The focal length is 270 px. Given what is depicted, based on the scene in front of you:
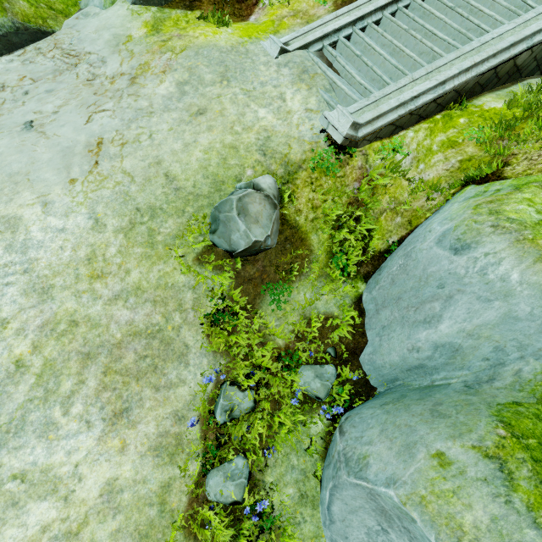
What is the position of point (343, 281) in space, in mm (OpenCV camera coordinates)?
(1386, 203, 5188)

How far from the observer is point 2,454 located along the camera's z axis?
3475 mm

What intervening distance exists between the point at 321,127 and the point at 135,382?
5532 millimetres

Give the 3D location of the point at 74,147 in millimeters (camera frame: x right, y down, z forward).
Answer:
(-3337, -2098, 4613)

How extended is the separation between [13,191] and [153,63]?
138 inches

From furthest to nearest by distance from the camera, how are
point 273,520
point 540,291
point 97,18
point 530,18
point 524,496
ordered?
1. point 97,18
2. point 530,18
3. point 273,520
4. point 540,291
5. point 524,496

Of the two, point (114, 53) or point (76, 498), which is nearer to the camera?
point (76, 498)

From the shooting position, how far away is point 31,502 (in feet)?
11.1

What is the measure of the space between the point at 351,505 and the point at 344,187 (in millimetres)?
4556

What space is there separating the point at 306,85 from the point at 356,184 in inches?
91.4

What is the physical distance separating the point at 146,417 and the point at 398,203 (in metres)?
5.77

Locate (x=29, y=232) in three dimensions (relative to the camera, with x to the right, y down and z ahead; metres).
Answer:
(-3.71, -0.59, 4.16)

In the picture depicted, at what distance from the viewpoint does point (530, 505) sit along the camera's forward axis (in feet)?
7.59

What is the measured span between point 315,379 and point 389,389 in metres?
1.18

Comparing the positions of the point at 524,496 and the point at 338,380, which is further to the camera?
the point at 338,380

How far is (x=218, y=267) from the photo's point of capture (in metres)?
4.61

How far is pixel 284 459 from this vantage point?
4.24 meters

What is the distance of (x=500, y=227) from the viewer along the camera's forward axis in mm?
3523

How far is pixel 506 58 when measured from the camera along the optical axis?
207 inches

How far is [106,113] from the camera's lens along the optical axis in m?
4.86

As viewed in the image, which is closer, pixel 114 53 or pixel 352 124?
pixel 352 124

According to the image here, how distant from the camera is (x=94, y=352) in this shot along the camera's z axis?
13.0 ft

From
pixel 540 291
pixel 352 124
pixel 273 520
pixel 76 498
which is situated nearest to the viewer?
pixel 540 291
